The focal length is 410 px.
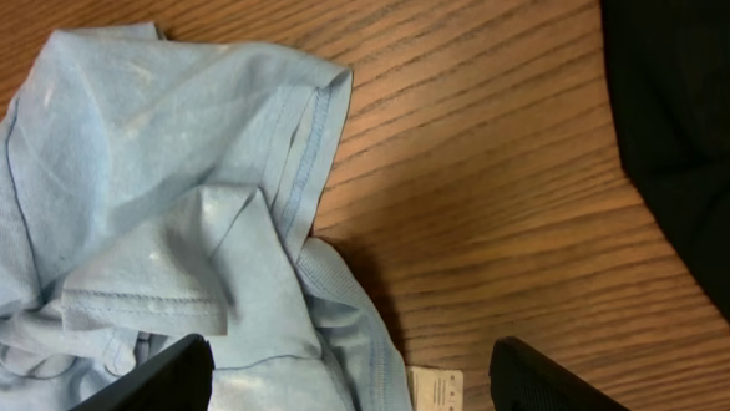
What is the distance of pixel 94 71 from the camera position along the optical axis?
169 millimetres

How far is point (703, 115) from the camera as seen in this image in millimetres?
172

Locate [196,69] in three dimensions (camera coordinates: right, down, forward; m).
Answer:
(-0.075, -0.060, 0.176)

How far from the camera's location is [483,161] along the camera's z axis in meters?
0.190

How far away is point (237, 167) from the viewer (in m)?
0.197

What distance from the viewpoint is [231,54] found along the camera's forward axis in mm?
172

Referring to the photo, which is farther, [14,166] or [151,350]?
[151,350]

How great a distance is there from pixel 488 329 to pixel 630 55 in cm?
13.7

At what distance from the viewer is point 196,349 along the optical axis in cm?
8.5

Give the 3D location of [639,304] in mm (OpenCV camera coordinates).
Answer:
(128, 46, 191)

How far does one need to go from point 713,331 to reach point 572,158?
0.103 metres

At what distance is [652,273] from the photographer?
0.189 meters

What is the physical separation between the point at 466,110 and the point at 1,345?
0.260 meters

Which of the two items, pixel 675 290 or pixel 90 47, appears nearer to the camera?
pixel 90 47

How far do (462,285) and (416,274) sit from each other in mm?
23

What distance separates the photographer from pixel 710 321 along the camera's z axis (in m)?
0.189

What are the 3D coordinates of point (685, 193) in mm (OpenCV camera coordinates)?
(137, -5, 176)

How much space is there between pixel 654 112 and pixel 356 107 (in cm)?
12.8

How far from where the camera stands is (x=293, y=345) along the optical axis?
196mm

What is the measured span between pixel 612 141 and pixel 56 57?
0.246 meters
